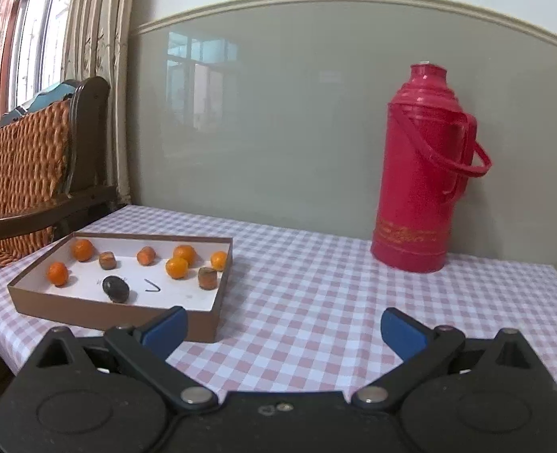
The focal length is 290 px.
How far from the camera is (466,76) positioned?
0.47m

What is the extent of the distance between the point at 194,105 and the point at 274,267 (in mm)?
484

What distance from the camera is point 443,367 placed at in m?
0.07

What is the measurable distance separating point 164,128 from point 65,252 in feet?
1.47

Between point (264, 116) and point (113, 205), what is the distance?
531mm

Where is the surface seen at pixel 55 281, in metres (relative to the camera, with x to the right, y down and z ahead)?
(-0.359, 0.084, 0.375)

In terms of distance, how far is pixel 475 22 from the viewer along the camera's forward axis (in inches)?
16.65

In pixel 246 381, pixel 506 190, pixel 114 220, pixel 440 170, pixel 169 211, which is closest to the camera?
pixel 246 381

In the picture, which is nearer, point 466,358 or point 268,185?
point 466,358

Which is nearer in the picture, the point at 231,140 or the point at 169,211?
the point at 231,140

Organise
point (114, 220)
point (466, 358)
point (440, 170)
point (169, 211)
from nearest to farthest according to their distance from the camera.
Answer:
point (466, 358), point (440, 170), point (114, 220), point (169, 211)

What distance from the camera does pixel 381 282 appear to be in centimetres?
46.2

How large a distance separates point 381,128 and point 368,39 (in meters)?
0.20

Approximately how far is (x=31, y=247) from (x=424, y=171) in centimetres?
108.9

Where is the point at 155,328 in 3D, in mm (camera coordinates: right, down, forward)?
(-45, 37, 99)

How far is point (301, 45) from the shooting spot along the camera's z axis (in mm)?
578

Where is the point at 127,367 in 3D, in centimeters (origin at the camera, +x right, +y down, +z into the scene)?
(-4.2, 3.8, 6.8)

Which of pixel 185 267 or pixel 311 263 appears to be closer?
pixel 185 267

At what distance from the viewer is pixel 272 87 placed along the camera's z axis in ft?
2.07

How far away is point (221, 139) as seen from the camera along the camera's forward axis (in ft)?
2.33

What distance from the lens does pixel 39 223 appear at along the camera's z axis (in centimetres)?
53.9

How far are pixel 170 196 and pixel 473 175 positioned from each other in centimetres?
74.6

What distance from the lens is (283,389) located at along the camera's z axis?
0.857 feet
